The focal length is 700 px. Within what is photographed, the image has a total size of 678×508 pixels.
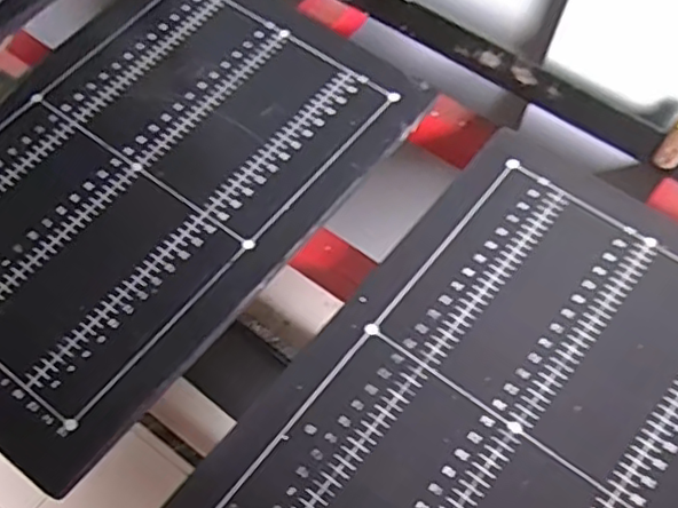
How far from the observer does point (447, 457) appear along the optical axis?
608mm

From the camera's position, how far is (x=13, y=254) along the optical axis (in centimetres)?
71.9

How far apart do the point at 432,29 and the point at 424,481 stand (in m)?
0.566

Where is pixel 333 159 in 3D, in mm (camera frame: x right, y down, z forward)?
(-8, -99, 803)

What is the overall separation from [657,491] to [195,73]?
2.186 feet

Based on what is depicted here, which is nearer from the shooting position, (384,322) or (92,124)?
(384,322)

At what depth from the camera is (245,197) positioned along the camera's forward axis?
2.505ft

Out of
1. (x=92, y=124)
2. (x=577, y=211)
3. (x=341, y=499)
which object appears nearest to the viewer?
(x=341, y=499)

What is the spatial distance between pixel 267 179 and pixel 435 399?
1.009 ft

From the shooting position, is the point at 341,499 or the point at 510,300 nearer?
the point at 341,499

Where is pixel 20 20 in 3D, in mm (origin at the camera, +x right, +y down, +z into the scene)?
(-424, -302, 964)

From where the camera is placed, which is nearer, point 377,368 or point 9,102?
point 377,368

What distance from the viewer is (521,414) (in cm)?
63.4

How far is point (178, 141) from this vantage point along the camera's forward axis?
2.672ft

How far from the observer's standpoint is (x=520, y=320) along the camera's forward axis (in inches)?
27.00

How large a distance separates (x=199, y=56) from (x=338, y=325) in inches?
15.74

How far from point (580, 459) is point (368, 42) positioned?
66.8 cm

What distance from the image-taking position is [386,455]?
0.606m

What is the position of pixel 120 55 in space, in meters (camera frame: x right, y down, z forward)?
(-0.264, -0.232, 0.877)

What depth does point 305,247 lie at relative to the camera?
775 millimetres

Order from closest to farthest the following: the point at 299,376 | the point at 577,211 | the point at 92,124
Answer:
the point at 299,376
the point at 577,211
the point at 92,124

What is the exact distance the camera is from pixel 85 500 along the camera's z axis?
145.1 centimetres

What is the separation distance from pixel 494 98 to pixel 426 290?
1.568 ft
